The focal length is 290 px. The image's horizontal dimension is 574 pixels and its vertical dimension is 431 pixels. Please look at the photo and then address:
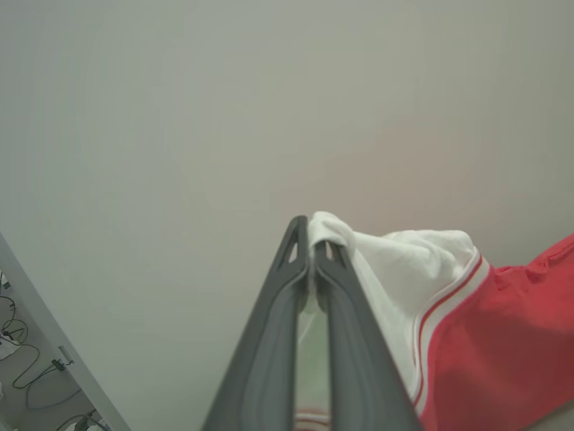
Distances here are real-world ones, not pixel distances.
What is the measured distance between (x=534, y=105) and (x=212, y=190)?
1.626 feet

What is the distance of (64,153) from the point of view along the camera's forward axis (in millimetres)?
351

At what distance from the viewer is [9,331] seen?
1.517m

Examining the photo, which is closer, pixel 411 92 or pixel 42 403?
pixel 411 92

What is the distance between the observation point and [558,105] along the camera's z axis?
1.377 feet

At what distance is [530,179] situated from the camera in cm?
45.4

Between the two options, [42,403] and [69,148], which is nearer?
[69,148]

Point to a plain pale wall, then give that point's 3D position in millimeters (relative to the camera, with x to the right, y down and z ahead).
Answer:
(215, 119), at (-88, -120, 361)

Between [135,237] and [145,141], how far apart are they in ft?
0.423

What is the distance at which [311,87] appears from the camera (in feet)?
1.197

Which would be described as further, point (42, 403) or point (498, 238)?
point (42, 403)

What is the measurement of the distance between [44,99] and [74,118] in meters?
0.036

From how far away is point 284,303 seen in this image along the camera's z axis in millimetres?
72

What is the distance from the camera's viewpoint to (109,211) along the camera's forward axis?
379 mm

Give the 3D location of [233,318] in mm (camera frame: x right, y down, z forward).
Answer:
(-81, 158, 456)

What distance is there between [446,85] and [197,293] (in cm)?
46.1

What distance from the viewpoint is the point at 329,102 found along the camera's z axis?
373 millimetres

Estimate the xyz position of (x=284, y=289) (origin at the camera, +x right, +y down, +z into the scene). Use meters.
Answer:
(0.000, 0.019, 0.075)
